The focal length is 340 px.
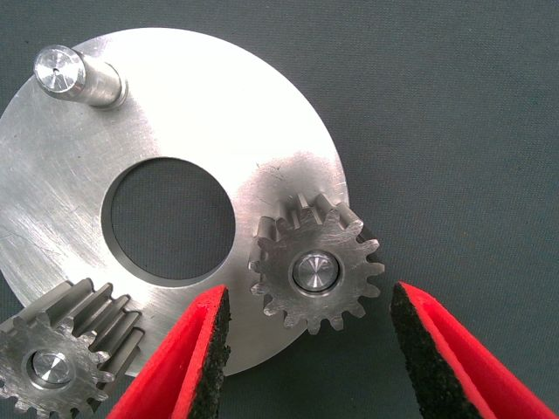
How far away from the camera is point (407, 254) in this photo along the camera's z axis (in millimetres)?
137

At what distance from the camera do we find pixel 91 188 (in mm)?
121

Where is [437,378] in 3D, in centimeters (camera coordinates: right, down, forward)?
(3.2, 3.4, 6.9)

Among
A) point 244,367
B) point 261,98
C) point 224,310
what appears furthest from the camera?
point 244,367

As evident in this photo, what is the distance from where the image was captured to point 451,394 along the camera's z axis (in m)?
0.06

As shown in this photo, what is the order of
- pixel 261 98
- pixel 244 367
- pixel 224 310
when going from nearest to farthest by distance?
pixel 224 310, pixel 261 98, pixel 244 367

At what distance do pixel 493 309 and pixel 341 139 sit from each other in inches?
3.88

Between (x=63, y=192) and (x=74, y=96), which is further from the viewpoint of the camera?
(x=63, y=192)

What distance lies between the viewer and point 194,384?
0.06 metres

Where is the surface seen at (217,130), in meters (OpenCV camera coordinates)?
(-0.022, -0.030, 0.117)

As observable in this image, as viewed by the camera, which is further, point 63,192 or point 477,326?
point 477,326

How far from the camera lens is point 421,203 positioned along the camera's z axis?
0.433 feet

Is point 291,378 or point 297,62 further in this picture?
point 291,378

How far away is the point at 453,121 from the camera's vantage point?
4.94 inches

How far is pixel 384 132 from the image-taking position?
126 mm

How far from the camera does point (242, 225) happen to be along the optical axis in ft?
0.41

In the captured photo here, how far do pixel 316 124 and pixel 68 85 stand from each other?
76mm

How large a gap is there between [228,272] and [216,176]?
0.04 m

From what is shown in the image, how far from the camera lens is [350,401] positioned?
152mm

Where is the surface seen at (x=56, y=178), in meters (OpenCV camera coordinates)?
(-0.081, -0.013, 0.119)

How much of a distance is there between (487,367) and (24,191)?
0.488ft

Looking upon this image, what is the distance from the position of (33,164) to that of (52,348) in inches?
2.50
